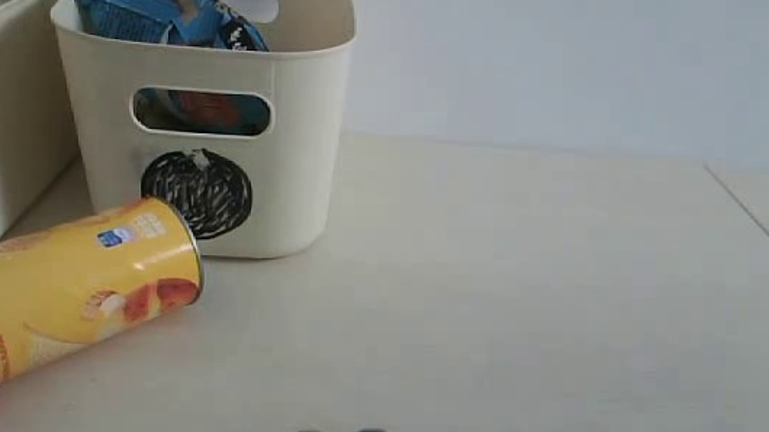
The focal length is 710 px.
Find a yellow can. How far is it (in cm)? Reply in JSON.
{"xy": [28, 322], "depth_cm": 34.5}
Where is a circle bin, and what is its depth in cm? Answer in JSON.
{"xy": [312, 190], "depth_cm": 46.7}
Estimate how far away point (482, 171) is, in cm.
62.4
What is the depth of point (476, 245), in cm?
52.2
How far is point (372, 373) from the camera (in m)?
0.399
